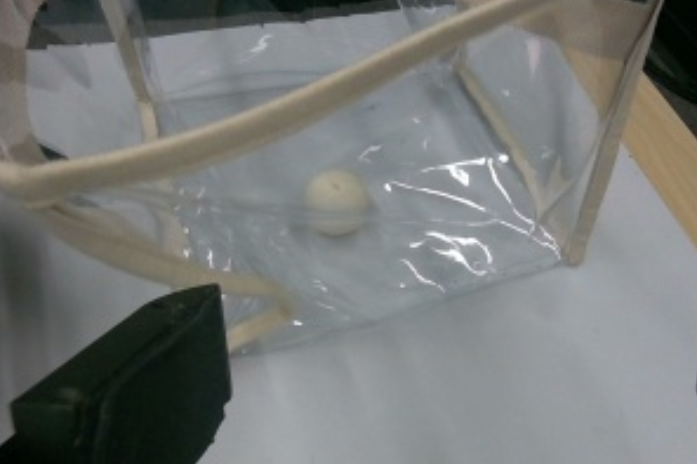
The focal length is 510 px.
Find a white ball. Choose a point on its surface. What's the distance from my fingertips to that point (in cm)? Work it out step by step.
Where the fingertips would meet: at (461, 304), depth ~ 11.2 cm
White ball: at (335, 199), depth ~ 32.5 cm
Forward = object depth - fingertip depth = 32.5 - 11.2 = 21.3 cm
Right of the fingertips ~ -6.3 cm
Down from the fingertips ~ -5.5 cm
Total distance = sqrt(forward**2 + right**2 + down**2) = sqrt(21.3**2 + (-6.3)**2 + (-5.5)**2) = 22.9 cm
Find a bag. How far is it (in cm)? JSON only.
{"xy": [342, 158], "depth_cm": 36.0}
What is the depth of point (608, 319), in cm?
32.8
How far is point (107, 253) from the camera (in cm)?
14.5
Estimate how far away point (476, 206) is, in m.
0.36
